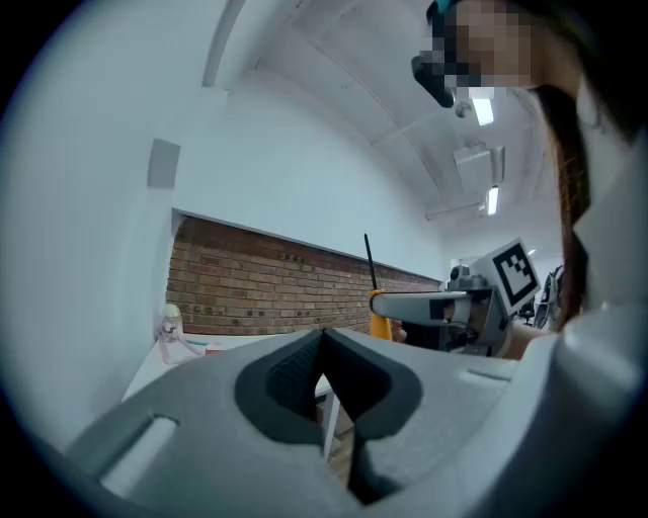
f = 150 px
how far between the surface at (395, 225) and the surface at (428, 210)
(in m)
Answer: Estimated: 2.21m.
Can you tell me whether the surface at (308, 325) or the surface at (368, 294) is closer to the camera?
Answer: Going with the surface at (308, 325).
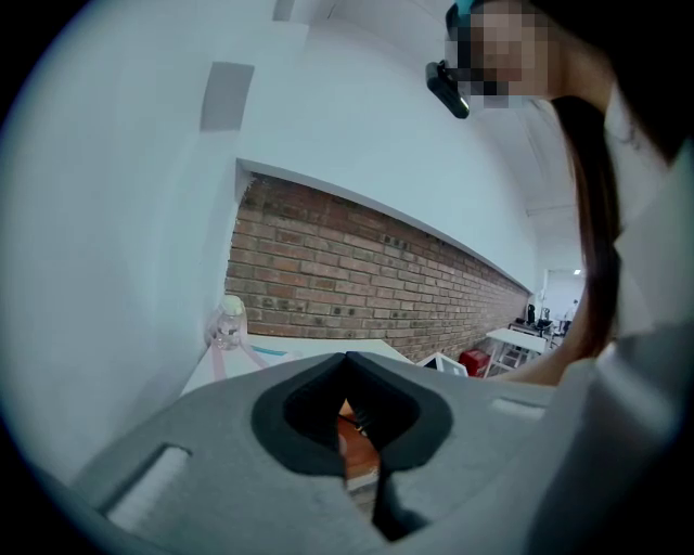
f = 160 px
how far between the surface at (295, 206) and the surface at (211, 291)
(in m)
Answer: Estimated: 0.48m.
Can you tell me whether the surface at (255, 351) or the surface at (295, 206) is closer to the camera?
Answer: Going with the surface at (255, 351).
